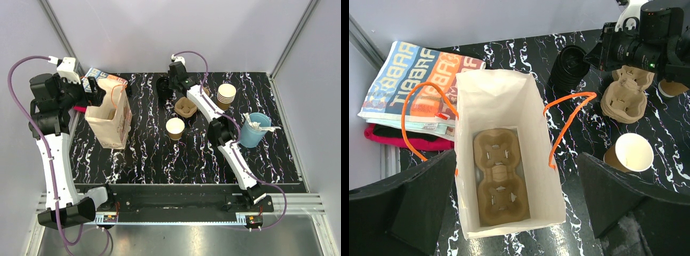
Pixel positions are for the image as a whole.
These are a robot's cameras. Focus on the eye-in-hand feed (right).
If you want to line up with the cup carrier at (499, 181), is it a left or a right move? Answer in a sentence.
I'm going with left.

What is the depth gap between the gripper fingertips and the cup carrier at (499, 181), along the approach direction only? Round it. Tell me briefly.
The cup carrier at (499, 181): 5 in.

